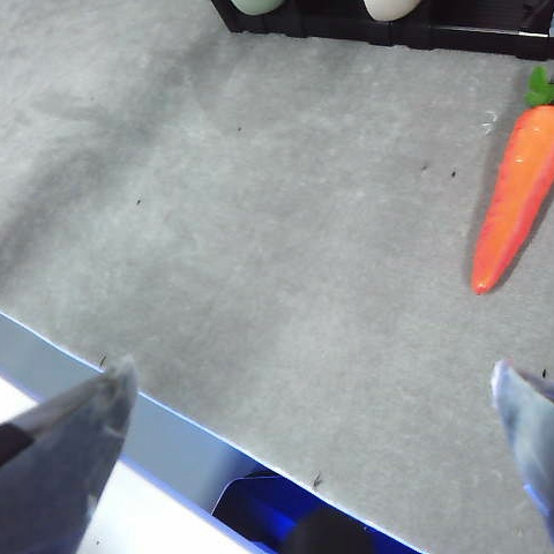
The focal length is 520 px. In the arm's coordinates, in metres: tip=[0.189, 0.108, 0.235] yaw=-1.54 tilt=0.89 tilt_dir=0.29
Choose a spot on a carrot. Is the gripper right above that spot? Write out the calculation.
Carrot: pixel (543, 135)
Going straight down, the gripper lands at: (424, 480)
Gap right in the image ≈ 0.102 m
Gap up in the image ≈ 0.210 m
Image right, in the arm's axes = (cos(yaw), sin(yaw)) = (cos(-1.54), sin(-1.54)) = (0.031, -1.000)
Image up, in the arm's axes = (-sin(yaw), cos(yaw)) = (1.000, 0.031)
Move = gap right * image right + gap up * image up = 0.102 * (0.031, -1.000) + 0.210 * (1.000, 0.031) = (0.213, -0.095) m
New position = tip + move = (0.189, 0.108) + (0.213, -0.095) = (0.402, 0.013) m
Length of the move = sqrt(0.213^2 + (-0.095)^2) = 0.233 m
Lined up (within 0.02 m)? 0.233 >= 0.02, so no
